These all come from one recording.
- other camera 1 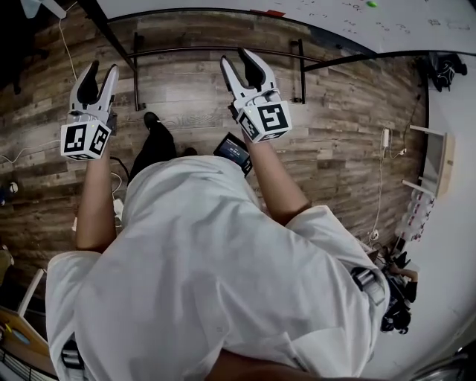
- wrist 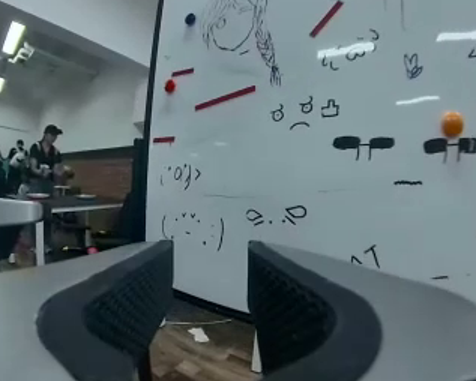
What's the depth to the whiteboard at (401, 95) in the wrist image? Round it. Close to 25 centimetres.
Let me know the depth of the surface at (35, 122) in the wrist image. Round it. The surface at (35, 122) in the wrist image sits about 351 centimetres away.
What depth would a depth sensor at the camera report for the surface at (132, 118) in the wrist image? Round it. Maybe 219 centimetres.
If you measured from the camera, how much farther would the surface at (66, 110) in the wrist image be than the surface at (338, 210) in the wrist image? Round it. Roughly 269 centimetres farther from the camera.
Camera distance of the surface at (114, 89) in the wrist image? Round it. The camera is 232 centimetres from the surface at (114, 89) in the wrist image.
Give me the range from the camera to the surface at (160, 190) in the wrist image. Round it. About 46 centimetres from the camera.
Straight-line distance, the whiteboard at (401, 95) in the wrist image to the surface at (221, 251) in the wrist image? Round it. approx 36 centimetres
